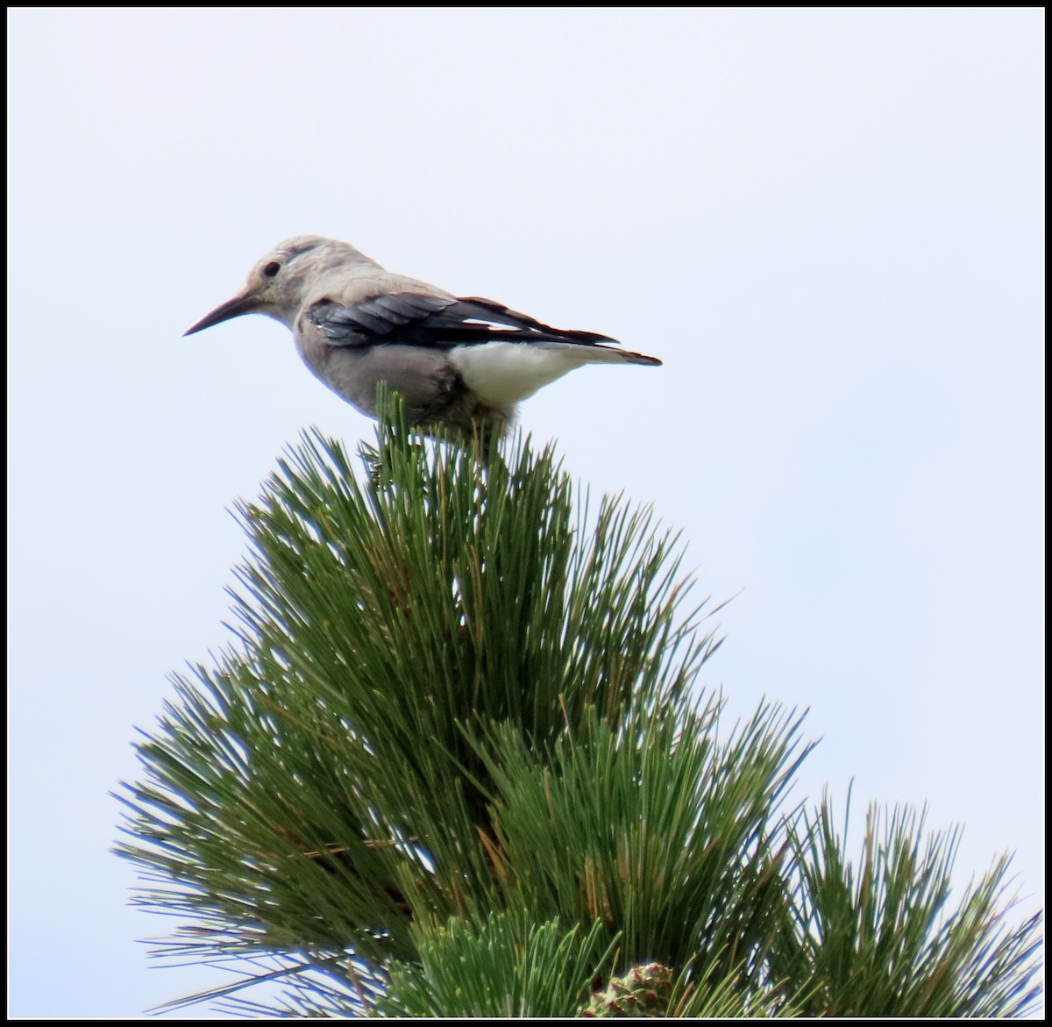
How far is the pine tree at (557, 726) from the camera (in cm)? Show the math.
Endpoints: (121, 859), (1010, 859)
Real size ≈ 37.4 cm
Size in pixels = 1010 - 121 = 889 px
Focal length ≈ 26970 px
Distance = focal length · real size / size in pixels = 26970 · 37.4 / 889 = 1134.6 cm
